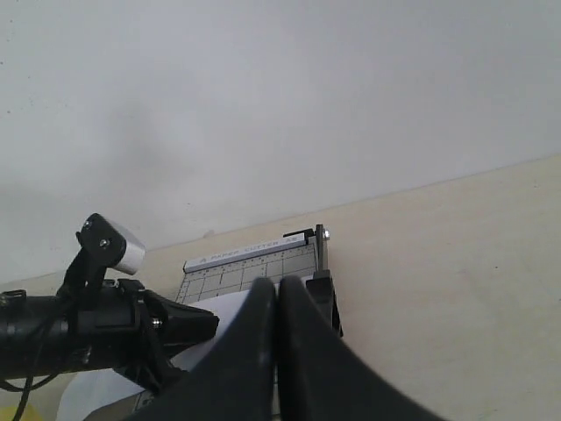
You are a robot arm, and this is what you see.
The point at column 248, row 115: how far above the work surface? Measured up from the work surface, the point at column 248, row 115 is at 18.0 cm.
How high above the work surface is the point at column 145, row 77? Relative to the work surface, the height of the point at column 145, row 77 is 27.0 cm.
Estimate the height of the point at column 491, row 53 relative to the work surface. Measured up from the work surface, the point at column 491, row 53 is at 17.0 cm.
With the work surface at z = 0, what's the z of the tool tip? The fingertips are 24.4 cm off the work surface.
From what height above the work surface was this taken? The camera is 31.9 cm above the work surface.
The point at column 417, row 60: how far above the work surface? Relative to the work surface, the height of the point at column 417, row 60 is 18.9 cm.
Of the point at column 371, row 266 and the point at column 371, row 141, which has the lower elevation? The one that's lower is the point at column 371, row 266.
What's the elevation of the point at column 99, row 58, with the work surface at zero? Relative to the work surface, the height of the point at column 99, row 58 is 31.2 cm.
